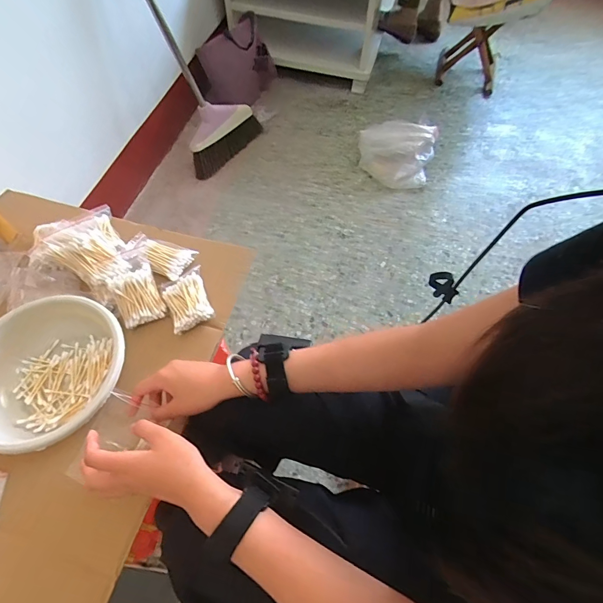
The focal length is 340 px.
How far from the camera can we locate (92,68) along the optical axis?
3.382ft

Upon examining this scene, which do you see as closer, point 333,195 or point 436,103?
point 333,195

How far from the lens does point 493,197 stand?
1.294 m

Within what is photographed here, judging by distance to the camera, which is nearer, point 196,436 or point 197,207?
point 196,436

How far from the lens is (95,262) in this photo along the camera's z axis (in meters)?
0.511

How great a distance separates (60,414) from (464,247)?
118.5 cm

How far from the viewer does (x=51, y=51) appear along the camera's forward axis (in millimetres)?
973

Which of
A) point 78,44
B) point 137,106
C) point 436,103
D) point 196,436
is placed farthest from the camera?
point 436,103

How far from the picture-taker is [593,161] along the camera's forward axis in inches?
56.66

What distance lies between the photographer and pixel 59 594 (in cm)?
37.4

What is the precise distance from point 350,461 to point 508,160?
1.448 meters

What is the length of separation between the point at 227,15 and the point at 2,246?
56.32 inches

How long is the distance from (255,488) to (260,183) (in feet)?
3.833

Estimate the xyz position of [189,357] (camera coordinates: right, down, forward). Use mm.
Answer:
(-164, 82, 501)

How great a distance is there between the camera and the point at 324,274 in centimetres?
109.8

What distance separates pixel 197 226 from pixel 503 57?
1.821 meters

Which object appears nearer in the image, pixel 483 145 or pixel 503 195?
pixel 503 195

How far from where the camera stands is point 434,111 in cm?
151.6

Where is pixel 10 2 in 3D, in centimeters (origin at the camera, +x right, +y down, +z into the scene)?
(-74.4, -76.5, 87.7)

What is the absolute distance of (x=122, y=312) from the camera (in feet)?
1.681

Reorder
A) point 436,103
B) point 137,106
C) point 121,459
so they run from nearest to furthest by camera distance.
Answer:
point 121,459 → point 137,106 → point 436,103

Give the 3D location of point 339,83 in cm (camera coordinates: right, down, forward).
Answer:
(17.4, -99.8, 156.6)

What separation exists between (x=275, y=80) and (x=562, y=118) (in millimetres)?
1319
